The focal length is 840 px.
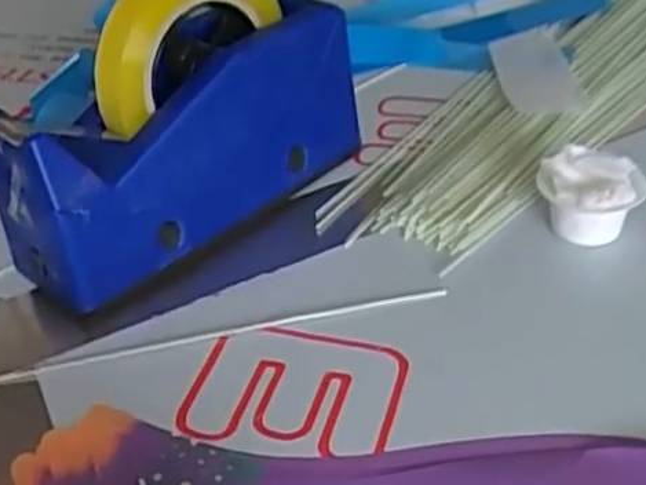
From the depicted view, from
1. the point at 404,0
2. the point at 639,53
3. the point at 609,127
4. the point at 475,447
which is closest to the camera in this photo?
the point at 475,447

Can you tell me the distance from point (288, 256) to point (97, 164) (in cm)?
10.9

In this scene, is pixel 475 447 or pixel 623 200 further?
pixel 623 200

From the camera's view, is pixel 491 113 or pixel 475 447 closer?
pixel 475 447

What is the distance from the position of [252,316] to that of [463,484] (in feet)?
0.452

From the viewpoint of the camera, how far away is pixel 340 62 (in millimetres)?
472

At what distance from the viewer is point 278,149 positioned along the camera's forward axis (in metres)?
0.465

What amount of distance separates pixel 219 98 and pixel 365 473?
0.198 m

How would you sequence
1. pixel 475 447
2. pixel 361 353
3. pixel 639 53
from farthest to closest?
1. pixel 639 53
2. pixel 361 353
3. pixel 475 447

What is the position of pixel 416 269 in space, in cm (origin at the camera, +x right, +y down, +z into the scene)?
(4.8, 1.4, 42.5)

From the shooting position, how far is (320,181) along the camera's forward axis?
0.497 meters

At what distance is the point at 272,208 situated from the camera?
0.478 meters

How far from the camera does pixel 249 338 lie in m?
0.400

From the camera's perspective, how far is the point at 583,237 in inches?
17.00

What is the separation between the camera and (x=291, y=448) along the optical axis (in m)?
0.347

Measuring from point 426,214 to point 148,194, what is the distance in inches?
5.75

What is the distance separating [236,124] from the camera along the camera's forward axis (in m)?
0.436

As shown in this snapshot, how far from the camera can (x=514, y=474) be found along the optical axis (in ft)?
1.062

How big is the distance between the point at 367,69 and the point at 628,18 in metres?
0.206

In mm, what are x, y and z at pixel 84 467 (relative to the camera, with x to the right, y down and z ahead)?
(-98, 93, 348)

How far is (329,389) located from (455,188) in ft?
0.498

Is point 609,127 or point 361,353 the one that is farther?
point 609,127

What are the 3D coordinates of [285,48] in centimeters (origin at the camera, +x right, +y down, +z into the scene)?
(-2.0, -10.3, 44.7)
